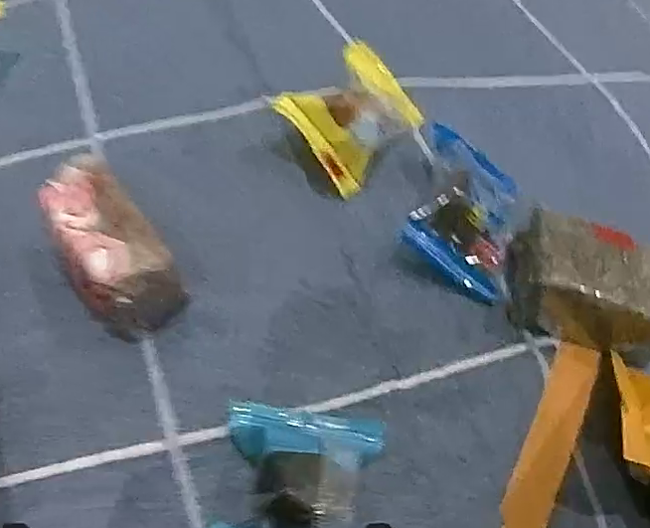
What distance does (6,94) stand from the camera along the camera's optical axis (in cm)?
23.5

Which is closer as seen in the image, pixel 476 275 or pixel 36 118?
pixel 476 275

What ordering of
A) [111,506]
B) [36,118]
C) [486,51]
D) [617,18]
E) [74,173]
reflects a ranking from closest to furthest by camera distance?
1. [111,506]
2. [74,173]
3. [36,118]
4. [486,51]
5. [617,18]

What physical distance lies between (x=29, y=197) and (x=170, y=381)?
3.63 inches

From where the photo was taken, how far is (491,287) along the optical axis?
20.8cm

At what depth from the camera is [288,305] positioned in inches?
7.63

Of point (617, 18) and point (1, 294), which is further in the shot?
point (617, 18)

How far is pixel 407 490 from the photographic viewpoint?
0.167 meters

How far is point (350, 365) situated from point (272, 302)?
3.2 cm

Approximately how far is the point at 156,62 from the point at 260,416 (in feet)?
0.554

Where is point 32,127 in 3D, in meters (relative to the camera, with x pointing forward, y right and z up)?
(0.225, -0.115, 0.059)

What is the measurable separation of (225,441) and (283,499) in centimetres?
2.6

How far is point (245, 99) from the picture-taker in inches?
9.65

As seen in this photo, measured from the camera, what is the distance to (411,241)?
198 mm

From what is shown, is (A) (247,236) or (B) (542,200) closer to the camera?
(A) (247,236)

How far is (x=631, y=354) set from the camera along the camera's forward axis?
0.659ft

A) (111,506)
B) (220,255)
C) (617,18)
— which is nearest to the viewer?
(111,506)

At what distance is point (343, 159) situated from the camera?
8.57 inches

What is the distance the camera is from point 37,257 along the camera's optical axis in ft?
0.628

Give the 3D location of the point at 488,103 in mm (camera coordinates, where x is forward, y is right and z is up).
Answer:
(268, 76, 74)

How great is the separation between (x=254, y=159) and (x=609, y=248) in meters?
0.131

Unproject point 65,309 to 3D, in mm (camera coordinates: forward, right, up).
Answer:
(182, -82, -13)

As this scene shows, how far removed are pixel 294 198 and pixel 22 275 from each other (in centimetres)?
9.8
